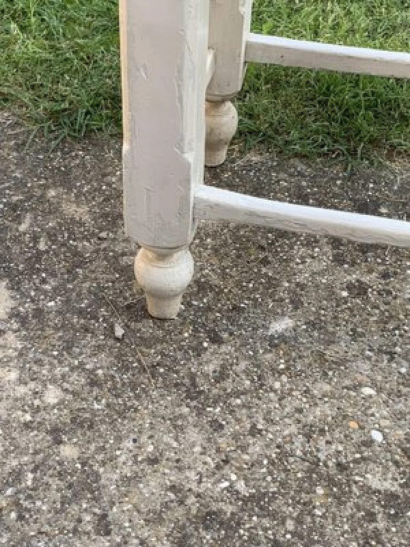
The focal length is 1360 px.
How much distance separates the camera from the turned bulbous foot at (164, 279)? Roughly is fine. about 108 cm
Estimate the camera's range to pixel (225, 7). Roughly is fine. about 117 cm
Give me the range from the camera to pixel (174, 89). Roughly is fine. about 99 cm
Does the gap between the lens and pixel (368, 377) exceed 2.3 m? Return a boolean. false
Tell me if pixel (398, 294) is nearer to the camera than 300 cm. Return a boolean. true
